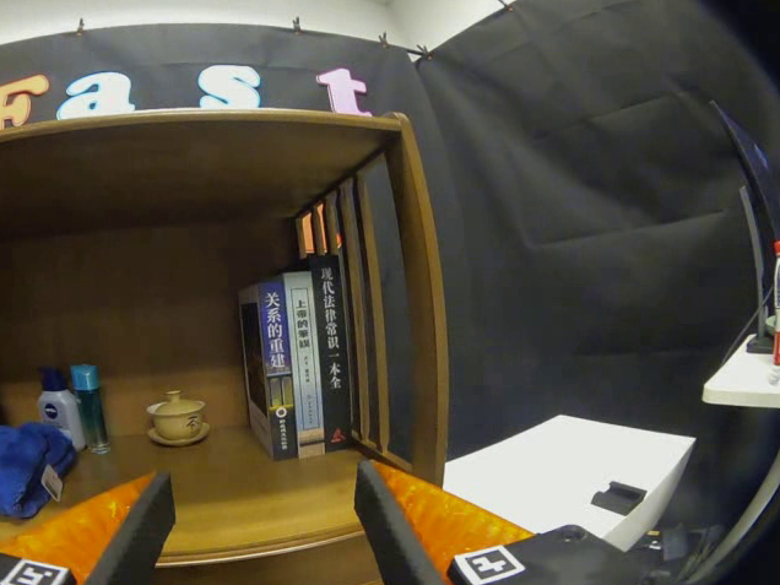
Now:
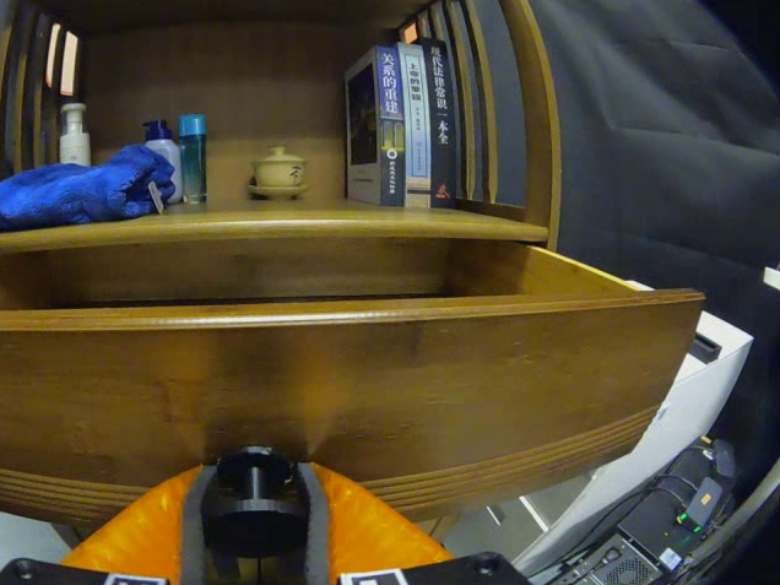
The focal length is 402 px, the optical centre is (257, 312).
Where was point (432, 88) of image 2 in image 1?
[322, 326]
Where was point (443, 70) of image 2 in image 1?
[334, 296]
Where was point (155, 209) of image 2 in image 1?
[53, 498]
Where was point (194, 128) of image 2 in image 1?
[86, 382]
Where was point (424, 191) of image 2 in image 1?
[318, 441]
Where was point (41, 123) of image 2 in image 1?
out of view
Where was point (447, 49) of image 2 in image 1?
[338, 262]
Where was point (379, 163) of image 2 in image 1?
[270, 420]
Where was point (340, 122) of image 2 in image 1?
[236, 349]
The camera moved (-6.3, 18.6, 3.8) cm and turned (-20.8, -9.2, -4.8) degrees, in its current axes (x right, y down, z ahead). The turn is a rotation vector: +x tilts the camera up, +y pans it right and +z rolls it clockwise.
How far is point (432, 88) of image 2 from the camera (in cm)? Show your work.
Same point in image 1: (322, 326)
Lens distortion: too large to triangulate
Depth ≈ 39.7 cm
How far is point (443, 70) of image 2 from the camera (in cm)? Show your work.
Same point in image 1: (334, 296)
Lens distortion: too large to triangulate
Depth ≈ 38.6 cm
